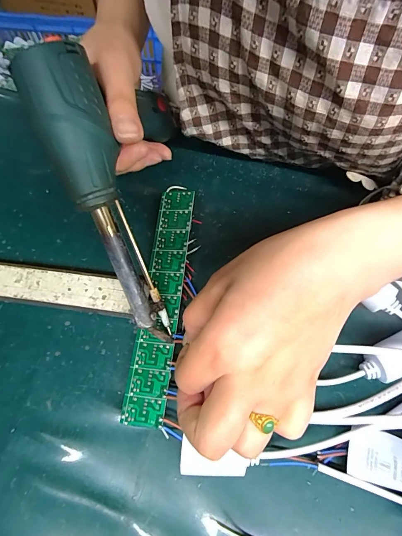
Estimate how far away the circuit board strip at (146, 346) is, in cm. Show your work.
Edge pixels: (185, 188), (140, 427)
True size ≈ 19.4 cm
Size in pixels = √((185 − 140)² + (427 − 188)²) = 243 px
Focal length ≈ 310 px
Depth = focal length × true size ÷ size in pixels = 310 × 19.4 ÷ 243 = 24.7 cm
